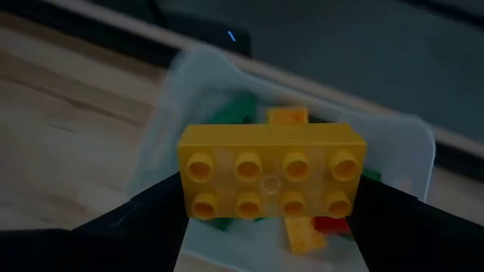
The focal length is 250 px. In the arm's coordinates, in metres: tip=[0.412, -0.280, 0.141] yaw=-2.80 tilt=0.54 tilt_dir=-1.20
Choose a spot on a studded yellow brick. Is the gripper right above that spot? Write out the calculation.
Studded yellow brick: pixel (271, 180)
Spot straight below the gripper: (268, 179)
Error right in the image ≈ -0.001 m
Error up in the image ≈ -0.001 m
Image right, in the arm's axes = (cos(yaw), sin(yaw)) = (cos(-2.80), sin(-2.80)) = (-0.942, -0.335)
Image up, in the arm's axes = (-sin(yaw), cos(yaw)) = (0.335, -0.942)
Move = error right × image right + error up × image up = -0.001 × (-0.942, -0.335) + (-0.001) × (0.335, -0.942) = (0.001, 0.001) m
Target = tip + move = (0.412, -0.280) + (0.001, 0.001) = (0.413, -0.279) m
Distance to move = √(0.001² + 0.001²) = 0.001 m
Lined up (within 0.02 m)? 0.001 < 0.02, so yes
